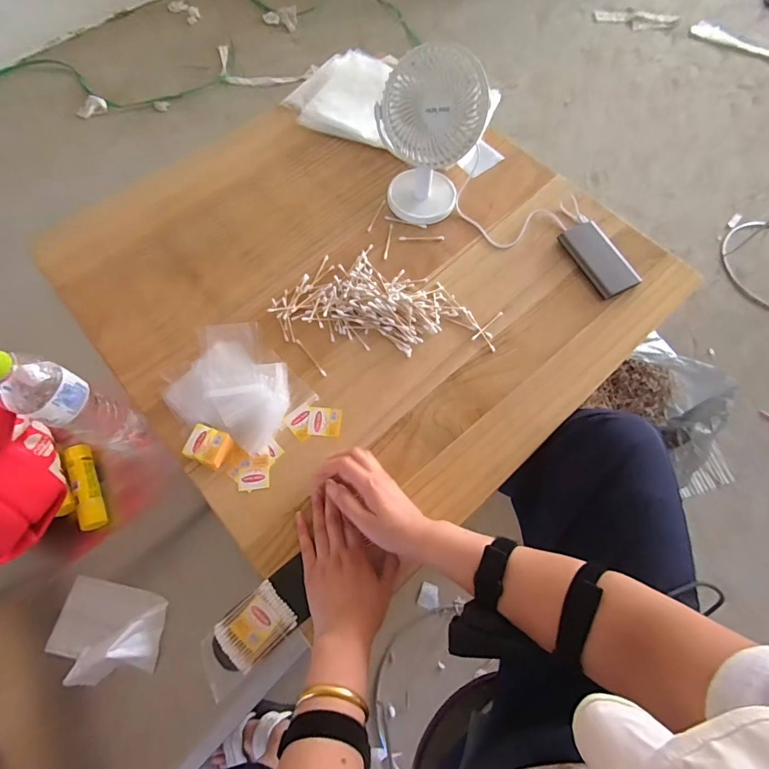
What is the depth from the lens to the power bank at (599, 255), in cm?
65.7
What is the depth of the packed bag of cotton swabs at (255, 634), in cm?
45.7
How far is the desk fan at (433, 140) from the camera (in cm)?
61.1
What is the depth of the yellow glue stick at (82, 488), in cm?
55.0
